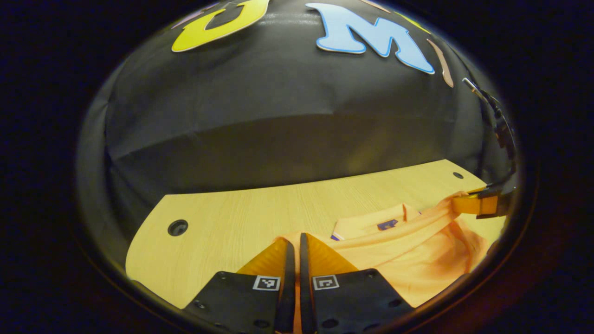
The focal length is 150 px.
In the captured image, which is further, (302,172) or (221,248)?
(302,172)

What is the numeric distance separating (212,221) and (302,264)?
8.59 inches

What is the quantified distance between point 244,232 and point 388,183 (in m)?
0.332

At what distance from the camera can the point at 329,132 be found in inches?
11.46

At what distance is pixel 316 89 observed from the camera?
0.796 ft

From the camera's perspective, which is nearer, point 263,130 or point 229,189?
point 263,130

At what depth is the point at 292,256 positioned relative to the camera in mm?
98

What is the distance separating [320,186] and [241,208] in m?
0.176

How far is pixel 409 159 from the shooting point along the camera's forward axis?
0.366 metres

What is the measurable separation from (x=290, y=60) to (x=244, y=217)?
349mm

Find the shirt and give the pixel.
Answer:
(408, 260)

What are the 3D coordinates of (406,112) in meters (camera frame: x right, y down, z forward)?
(0.284, -0.175, 0.279)

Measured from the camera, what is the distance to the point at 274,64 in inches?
8.37

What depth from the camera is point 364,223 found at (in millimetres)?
211

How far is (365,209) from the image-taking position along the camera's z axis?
247 mm

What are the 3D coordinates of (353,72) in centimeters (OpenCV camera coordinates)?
(11.6, -23.2, 22.4)

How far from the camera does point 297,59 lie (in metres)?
0.209

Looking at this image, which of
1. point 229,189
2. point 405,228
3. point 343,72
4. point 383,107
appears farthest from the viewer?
point 229,189
